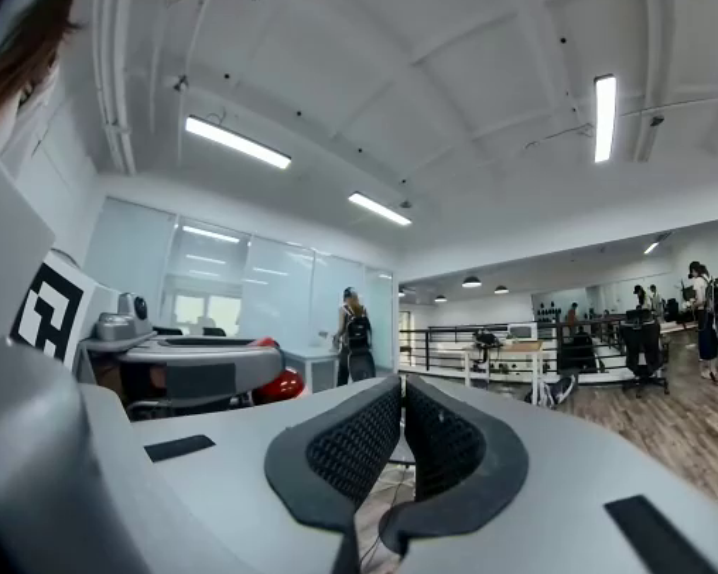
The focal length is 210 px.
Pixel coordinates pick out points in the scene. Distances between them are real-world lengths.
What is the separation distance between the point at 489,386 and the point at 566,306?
411.8cm

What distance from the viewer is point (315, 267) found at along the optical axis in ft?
12.272

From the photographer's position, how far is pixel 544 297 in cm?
484.3

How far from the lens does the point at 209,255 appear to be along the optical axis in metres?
2.859

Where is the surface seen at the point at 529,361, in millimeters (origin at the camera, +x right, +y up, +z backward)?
(2940, -1393, -2935)

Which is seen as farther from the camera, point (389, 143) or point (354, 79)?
point (389, 143)

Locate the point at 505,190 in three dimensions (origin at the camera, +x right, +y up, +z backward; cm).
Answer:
(267.5, 182.7, -314.0)

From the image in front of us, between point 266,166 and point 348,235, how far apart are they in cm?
193.9

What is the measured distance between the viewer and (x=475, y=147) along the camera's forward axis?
257.0cm

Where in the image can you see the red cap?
(277, 383)

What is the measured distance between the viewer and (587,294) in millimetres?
3839

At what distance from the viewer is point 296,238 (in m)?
3.596

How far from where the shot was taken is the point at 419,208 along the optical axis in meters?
4.263

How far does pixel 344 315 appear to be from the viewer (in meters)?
2.574

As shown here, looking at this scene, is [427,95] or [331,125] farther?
[331,125]

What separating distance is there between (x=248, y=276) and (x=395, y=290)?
308.7cm

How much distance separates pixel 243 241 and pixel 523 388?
15.881 ft

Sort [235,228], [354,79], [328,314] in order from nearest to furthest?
[354,79], [235,228], [328,314]
